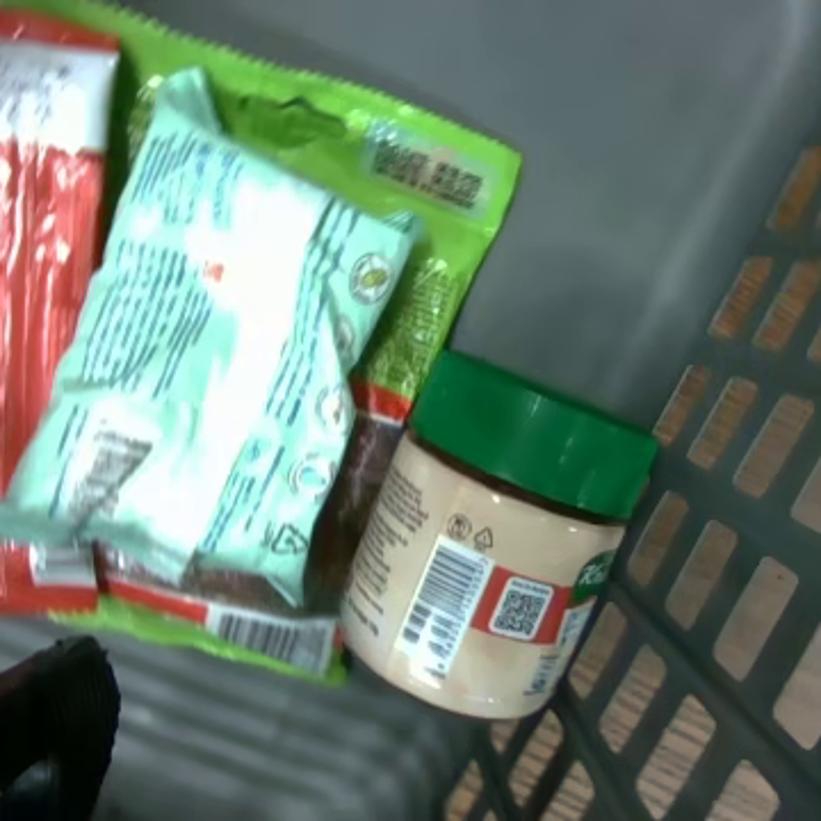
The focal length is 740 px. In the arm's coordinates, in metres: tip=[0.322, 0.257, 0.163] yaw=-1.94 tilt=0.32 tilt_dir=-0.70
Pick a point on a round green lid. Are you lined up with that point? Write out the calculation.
Round green lid: pixel (514, 429)
Spot straight below the gripper: (446, 498)
Gap right in the image ≈ 0.016 m
Gap up in the image ≈ 0.018 m
Image right, in the arm's axes = (cos(yaw), sin(yaw)) = (cos(-1.94), sin(-1.94)) = (-0.361, -0.933)
Image up, in the arm's axes = (-sin(yaw), cos(yaw)) = (0.933, -0.361)
Move = gap right * image right + gap up * image up = 0.016 * (-0.361, -0.933) + 0.018 * (0.933, -0.361) = (0.011, -0.021) m
Goal = tip + move = (0.322, 0.257) + (0.011, -0.021) = (0.333, 0.236) m
Distance to move = sqrt(0.011^2 + (-0.021)^2) = 0.024 m
Lined up (within 0.02 m)? 0.024 >= 0.02, so no
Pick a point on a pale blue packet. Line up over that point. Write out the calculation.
Pale blue packet: pixel (179, 466)
Spot straight below the gripper: (446, 498)
Gap right in the image ≈ -0.066 m
Gap up in the image ≈ 0.007 m
Image right, in the arm's axes = (cos(yaw), sin(yaw)) = (cos(-1.94), sin(-1.94)) = (-0.361, -0.933)
Image up, in the arm's axes = (-sin(yaw), cos(yaw)) = (0.933, -0.361)
Move = gap right * image right + gap up * image up = -0.066 * (-0.361, -0.933) + 0.007 * (0.933, -0.361) = (0.030, 0.059) m
Goal = tip + move = (0.322, 0.257) + (0.030, 0.059) = (0.352, 0.316) m
Distance to move = sqrt(0.030^2 + 0.059^2) = 0.066 m
Lined up before moving (within 0.02 m)? 0.066 >= 0.02, so no
